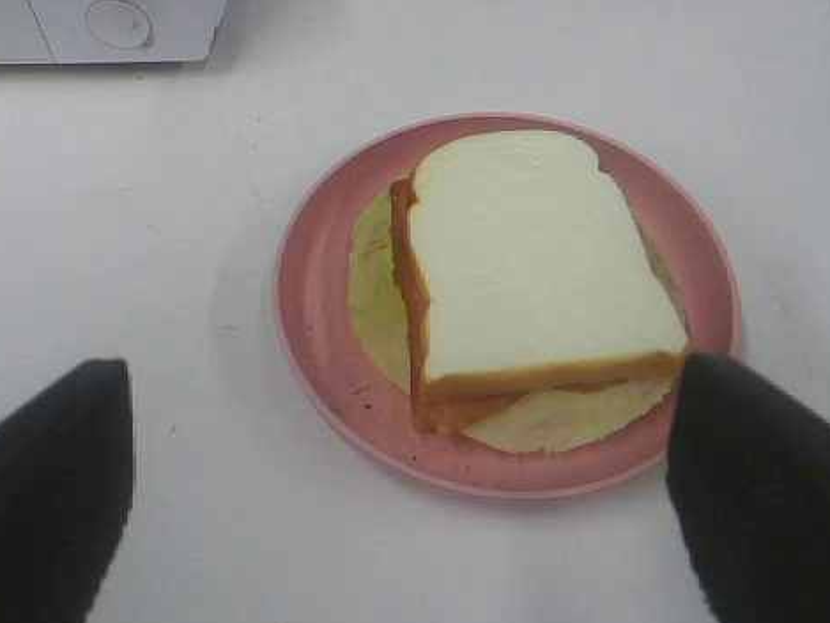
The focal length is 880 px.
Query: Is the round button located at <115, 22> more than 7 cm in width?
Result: Nope.
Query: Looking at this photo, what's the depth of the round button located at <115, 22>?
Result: About 50.8 cm.
